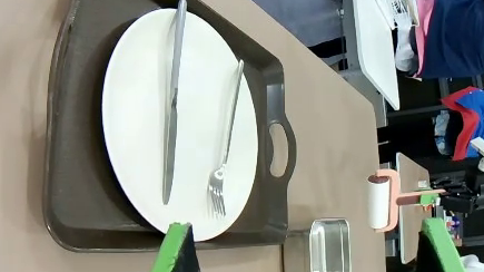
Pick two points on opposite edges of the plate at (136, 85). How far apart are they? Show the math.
True size: about 25.0 cm
Opposite edges: (163, 8), (196, 240)
Size in the image = sqrt((196 - 163)^2 + (240 - 8)^2) = 234 px
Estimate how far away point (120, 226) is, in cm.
34.1
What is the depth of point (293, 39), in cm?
77.1
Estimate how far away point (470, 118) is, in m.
2.951
